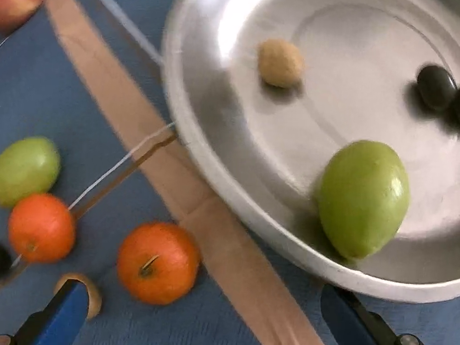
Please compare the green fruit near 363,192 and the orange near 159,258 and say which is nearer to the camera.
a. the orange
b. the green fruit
b. the green fruit
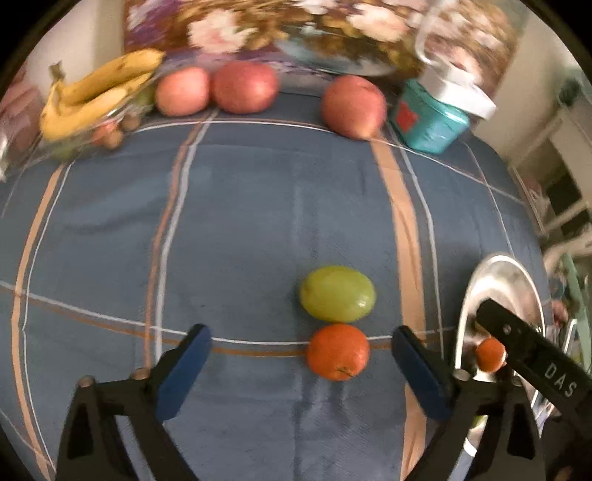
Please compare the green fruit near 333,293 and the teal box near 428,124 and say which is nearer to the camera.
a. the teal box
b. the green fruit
b. the green fruit
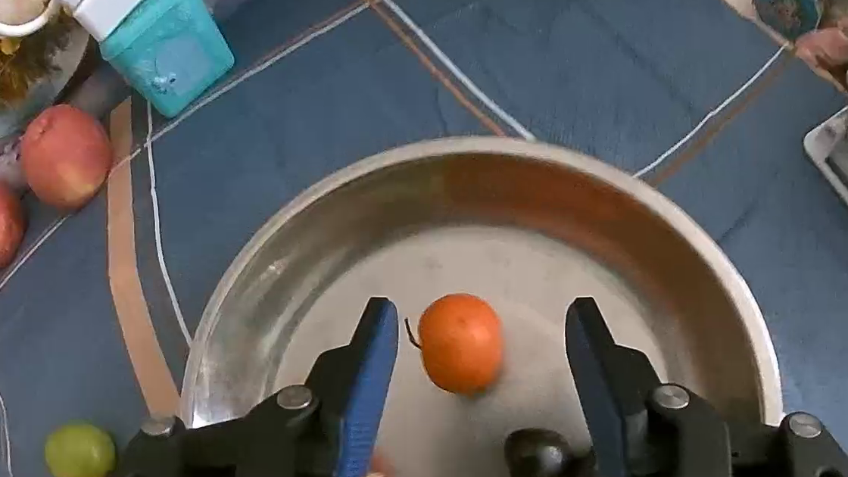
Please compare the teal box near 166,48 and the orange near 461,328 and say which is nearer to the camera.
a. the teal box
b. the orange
b. the orange
